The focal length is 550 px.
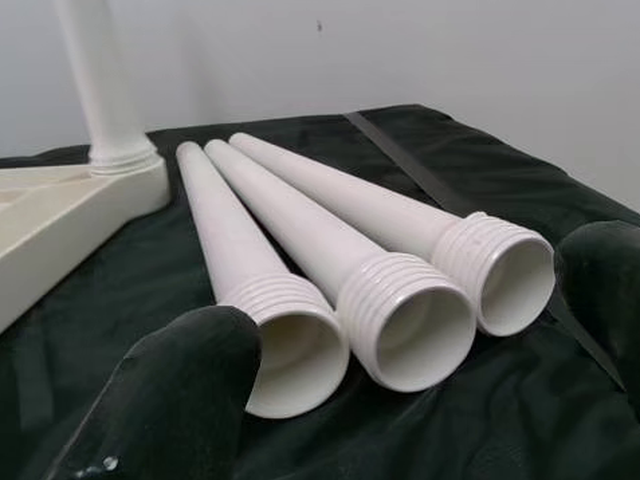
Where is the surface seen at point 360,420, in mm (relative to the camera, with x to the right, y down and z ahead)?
(14, 60, 180)

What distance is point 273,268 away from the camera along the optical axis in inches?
8.46

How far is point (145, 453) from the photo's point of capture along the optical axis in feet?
0.207

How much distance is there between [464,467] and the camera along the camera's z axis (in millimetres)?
160

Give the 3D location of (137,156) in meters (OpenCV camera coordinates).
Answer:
(-0.126, -0.058, 0.387)

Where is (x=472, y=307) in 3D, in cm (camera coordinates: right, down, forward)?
(5.5, 2.5, 19.3)

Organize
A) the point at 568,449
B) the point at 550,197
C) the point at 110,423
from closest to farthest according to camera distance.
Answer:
the point at 110,423
the point at 568,449
the point at 550,197

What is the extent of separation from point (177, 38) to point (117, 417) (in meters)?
0.616

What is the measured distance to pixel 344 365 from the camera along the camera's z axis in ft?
0.616

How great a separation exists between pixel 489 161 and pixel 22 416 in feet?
1.169

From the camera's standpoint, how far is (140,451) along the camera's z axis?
0.062 meters

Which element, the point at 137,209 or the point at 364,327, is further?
the point at 137,209

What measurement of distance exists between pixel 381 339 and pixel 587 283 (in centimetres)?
12.3

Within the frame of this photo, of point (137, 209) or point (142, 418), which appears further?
point (137, 209)

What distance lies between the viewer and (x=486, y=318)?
20.8 centimetres

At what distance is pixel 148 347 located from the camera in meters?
0.080

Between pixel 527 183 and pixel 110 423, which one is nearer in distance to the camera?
pixel 110 423

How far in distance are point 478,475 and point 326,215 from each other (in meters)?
0.143

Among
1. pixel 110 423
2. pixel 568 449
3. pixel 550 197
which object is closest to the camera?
pixel 110 423

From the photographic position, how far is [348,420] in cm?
18.0

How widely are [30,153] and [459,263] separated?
56.2 centimetres

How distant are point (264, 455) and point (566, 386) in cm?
10.7

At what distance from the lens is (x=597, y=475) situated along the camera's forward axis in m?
0.152
